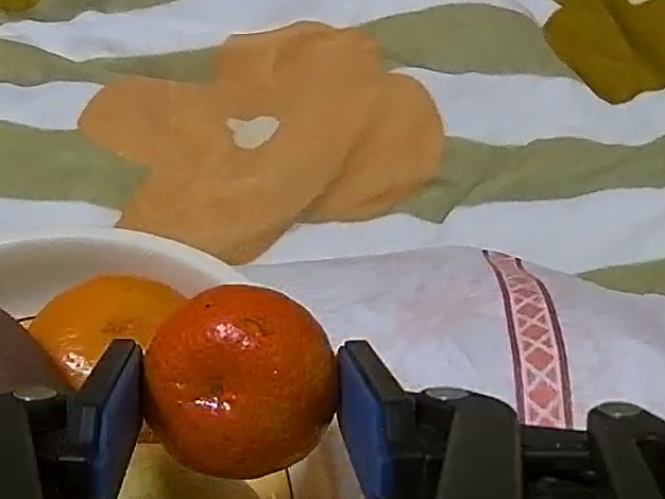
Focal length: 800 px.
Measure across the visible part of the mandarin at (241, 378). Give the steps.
Real size ≈ 3.4 cm
Edge pixels: (241, 285), (241, 478)
Apparent size = 478 - 285 = 193 px
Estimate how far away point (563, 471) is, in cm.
8.9
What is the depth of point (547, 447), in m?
0.091
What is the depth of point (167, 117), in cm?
62.9
